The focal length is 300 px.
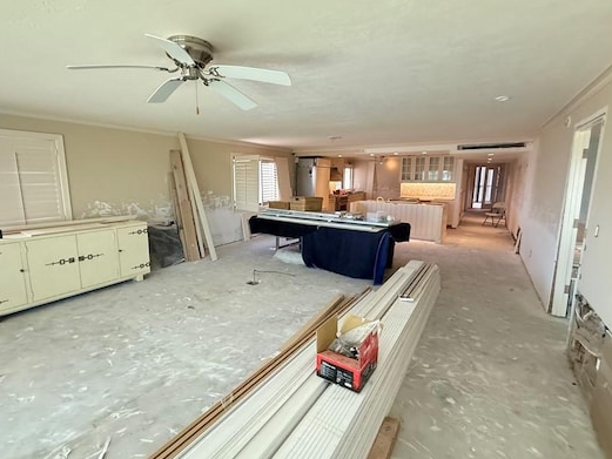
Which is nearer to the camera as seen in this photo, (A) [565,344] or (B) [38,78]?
(B) [38,78]

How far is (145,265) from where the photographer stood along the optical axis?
436cm

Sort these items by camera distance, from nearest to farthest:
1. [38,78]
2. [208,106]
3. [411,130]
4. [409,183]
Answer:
[38,78] < [208,106] < [411,130] < [409,183]

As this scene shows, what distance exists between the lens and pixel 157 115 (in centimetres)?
385

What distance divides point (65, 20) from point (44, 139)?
323 cm

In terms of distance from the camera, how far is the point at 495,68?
2.28 meters

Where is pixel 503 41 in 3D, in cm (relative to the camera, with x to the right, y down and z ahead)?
(116, -111, 182)

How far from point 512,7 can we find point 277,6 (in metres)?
1.11

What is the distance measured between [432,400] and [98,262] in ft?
13.4

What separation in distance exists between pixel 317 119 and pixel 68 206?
12.4 ft

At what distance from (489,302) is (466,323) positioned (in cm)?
81

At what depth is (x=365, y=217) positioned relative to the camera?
4.89 meters

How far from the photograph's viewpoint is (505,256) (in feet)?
19.6

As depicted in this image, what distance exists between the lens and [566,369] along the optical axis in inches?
99.4

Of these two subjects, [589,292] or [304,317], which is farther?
[304,317]

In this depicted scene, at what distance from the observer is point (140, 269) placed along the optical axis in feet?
14.1

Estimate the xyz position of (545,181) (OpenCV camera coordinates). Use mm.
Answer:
(3541, -720, 4650)

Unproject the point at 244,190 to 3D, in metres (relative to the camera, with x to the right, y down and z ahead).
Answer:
(-1.44, -0.90, 6.79)

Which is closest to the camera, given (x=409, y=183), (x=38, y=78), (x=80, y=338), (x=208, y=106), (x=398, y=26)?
(x=398, y=26)

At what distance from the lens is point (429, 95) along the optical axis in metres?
3.03

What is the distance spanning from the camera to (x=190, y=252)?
5344 millimetres

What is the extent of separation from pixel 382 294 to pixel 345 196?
7.03 m

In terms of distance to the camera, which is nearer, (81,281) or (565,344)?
(565,344)
